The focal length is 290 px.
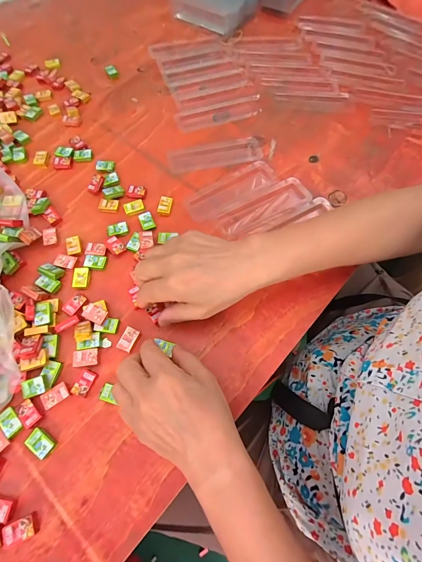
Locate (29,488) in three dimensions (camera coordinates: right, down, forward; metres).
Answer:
(-0.167, 0.191, 0.269)

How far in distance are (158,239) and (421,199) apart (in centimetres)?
28.7

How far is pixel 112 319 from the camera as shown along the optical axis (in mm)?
329

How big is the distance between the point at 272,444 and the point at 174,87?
0.568 meters

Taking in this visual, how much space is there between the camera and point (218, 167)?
426 millimetres

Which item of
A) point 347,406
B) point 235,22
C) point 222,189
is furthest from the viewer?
point 235,22

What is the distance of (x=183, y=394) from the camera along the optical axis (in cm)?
23.9

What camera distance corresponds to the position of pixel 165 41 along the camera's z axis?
554 mm

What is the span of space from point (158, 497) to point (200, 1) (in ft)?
2.497

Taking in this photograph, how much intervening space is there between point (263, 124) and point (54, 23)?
1.603 ft

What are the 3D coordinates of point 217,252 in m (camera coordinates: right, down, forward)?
(0.006, -0.028, 0.281)

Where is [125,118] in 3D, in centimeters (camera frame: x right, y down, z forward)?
(-13.9, -26.3, 47.4)

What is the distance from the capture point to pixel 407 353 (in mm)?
235

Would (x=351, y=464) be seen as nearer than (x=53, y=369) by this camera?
Yes

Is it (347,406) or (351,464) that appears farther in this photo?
(347,406)

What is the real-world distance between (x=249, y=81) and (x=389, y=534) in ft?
1.935

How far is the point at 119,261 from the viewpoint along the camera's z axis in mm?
365

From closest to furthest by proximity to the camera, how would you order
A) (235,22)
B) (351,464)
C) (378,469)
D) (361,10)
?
(378,469) → (351,464) → (235,22) → (361,10)

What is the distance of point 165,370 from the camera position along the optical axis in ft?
0.813

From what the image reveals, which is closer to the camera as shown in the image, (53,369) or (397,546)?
(397,546)

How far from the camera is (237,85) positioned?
1.626 ft

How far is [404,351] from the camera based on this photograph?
0.780 ft

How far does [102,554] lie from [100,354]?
0.170 m
